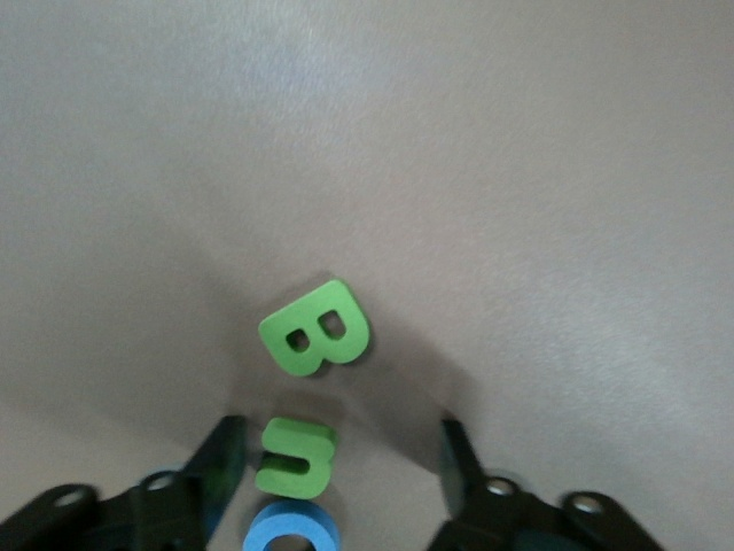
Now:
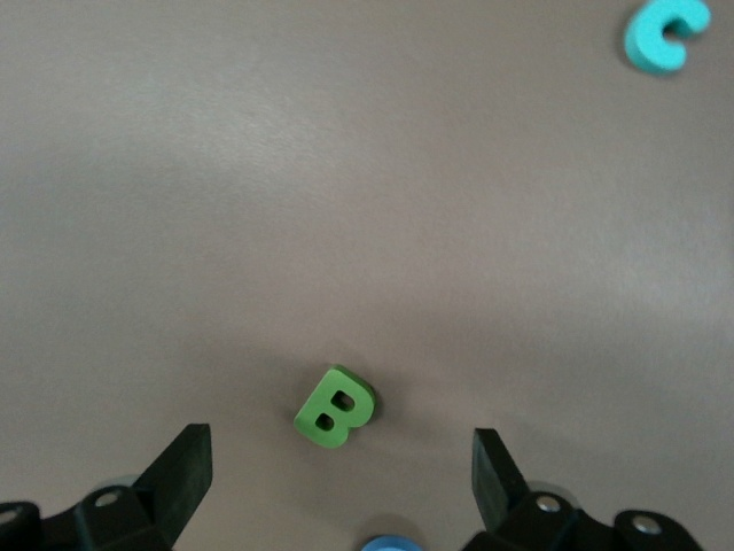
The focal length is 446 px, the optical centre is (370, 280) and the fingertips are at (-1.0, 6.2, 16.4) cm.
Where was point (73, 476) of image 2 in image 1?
out of view
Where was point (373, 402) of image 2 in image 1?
[367, 341]
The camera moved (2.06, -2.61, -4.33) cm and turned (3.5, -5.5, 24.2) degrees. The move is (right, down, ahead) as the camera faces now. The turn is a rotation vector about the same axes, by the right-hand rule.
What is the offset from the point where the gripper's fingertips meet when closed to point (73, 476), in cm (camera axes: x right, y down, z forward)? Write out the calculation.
In image 1: out of view, so can't triangulate
Depth ≈ 20.1 cm
Right of the camera ≈ -13.5 cm
Down from the camera ≈ 9.0 cm
Offset = (right, down, depth) − fingertips = (-13.5, 9.0, 20.1) − (-1.0, 6.2, 16.4) = (-12.5, 2.8, 3.7) cm
If I closed now, would that point be between the fingertips? no
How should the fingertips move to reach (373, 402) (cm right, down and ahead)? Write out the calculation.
In image 1: (367, 341)
Lens distortion: small
Without the rotation = (367, 341) rotated by (-3.5, 5.5, -24.2) degrees = (440, 356)
Parallax in x = 440 − 373 = 67 px
Pixels from centre = 440 − 370 = 70 px
Depth = (focal length × move right − pixels from centre × move ahead) / parallax = (446 × 2.06 − 70 × (-4.33)) / 67 = (918.76 − (-303.1)) / 67 = 1221.86 / 67 = 18.2 cm
Right of the camera = (x − centre x) × depth / focal length = (373 − 370) × 18.2 / 446 = 0.1 cm
Down from the camera = (y − centre y) × depth / focal length = (402 − 280) × 18.2 / 446 = 5.0 cm
Offset = (right, down, depth) − fingertips = (0.1, 5.0, 18.2) − (-1.0, 6.2, 16.4) = (1.1, -1.2, 1.8) cm
If I closed now, would that point be between the fingertips? no
